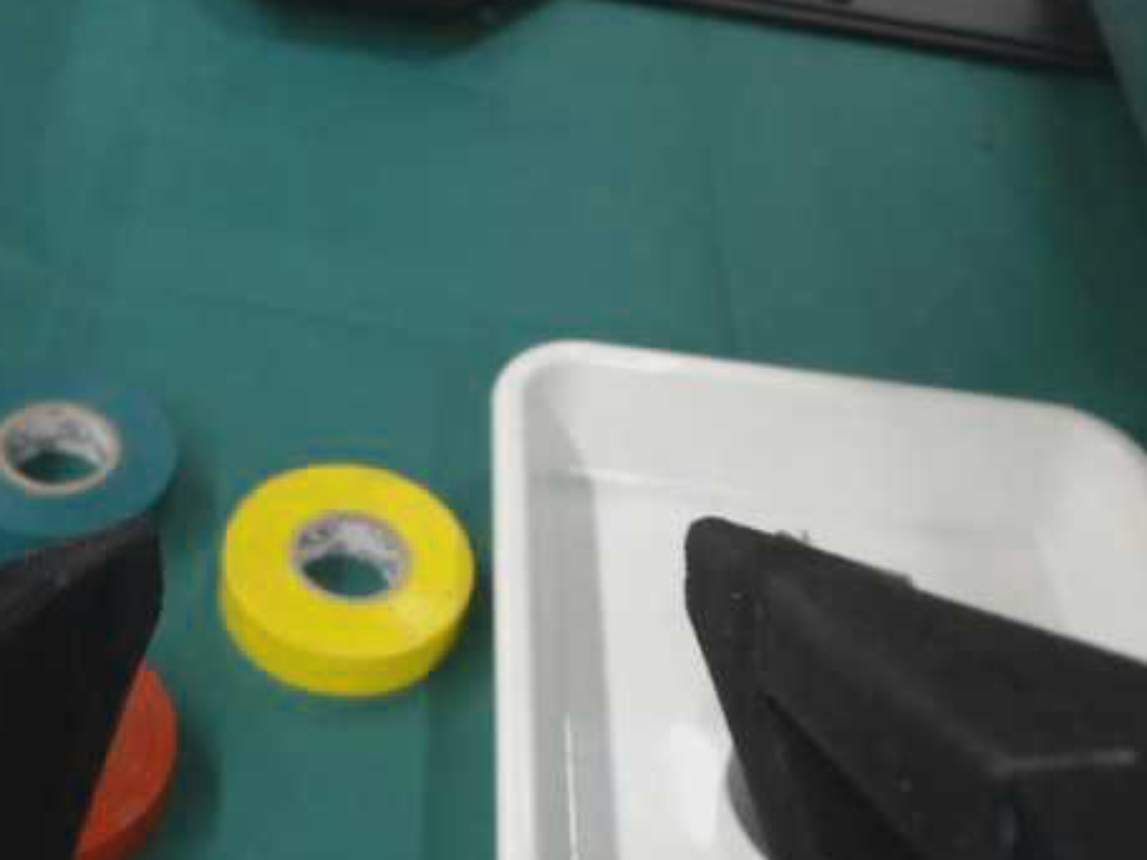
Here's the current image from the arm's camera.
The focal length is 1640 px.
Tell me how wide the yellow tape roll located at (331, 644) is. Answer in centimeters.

Close to 7 cm.

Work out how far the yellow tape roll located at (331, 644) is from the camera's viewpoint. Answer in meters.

Its depth is about 0.45 m.

